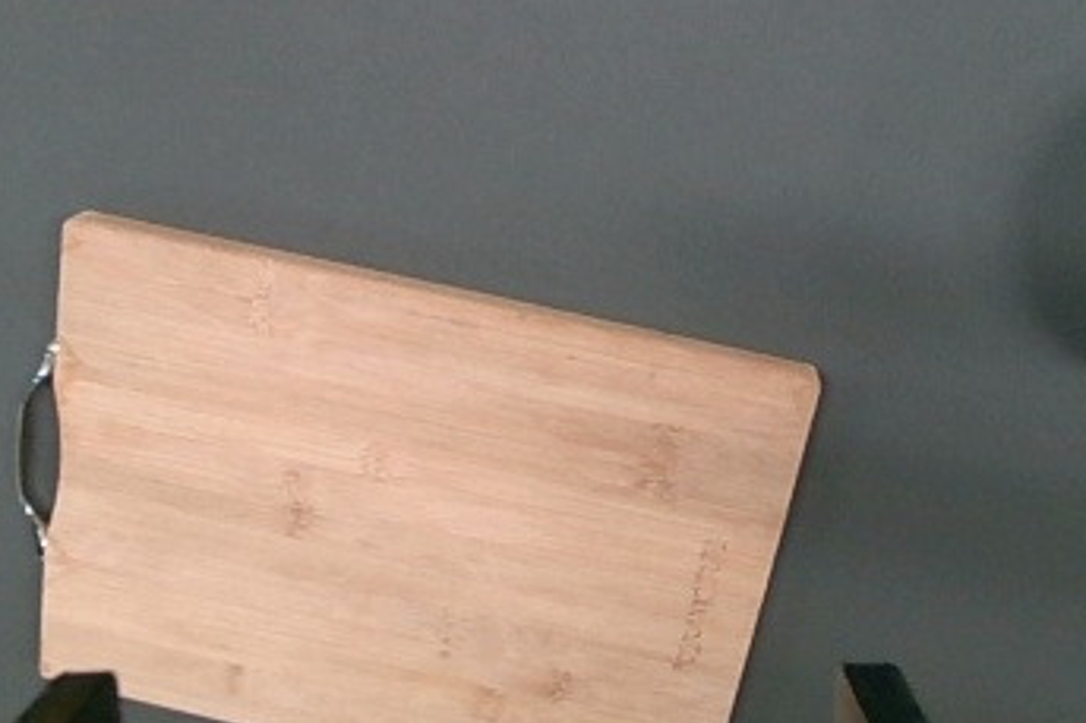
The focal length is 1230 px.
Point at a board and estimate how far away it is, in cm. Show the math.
Position in the image: (380, 516)
Edge pixels: (62, 446), (762, 599)
Apparent size = √((762 − 62)² + (599 − 446)²) = 717 px
True size ≈ 32.5 cm
Depth = focal length × true size ÷ apparent size = 1230 × 32.5 ÷ 717 = 55.8 cm
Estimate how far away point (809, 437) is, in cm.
53.1
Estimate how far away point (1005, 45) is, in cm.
47.6
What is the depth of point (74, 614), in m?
0.586
